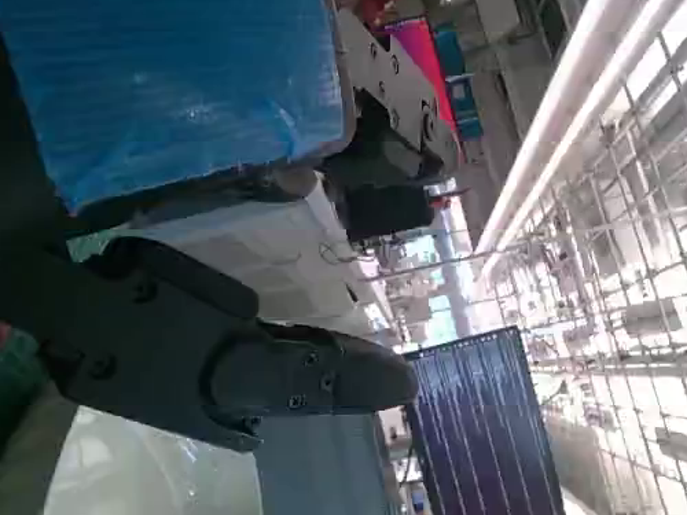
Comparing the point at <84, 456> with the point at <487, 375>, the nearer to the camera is the point at <84, 456>.
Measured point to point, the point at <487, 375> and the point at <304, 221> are 0.98 m apart.
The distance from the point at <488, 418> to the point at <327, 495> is 0.46 m.
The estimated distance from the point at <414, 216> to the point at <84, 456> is 2.26 m.
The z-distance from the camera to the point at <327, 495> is 1.21 m.
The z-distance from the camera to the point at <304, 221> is 2.07 m.
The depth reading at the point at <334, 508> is 1.20 m.
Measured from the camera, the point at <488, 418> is 1.37 m away.
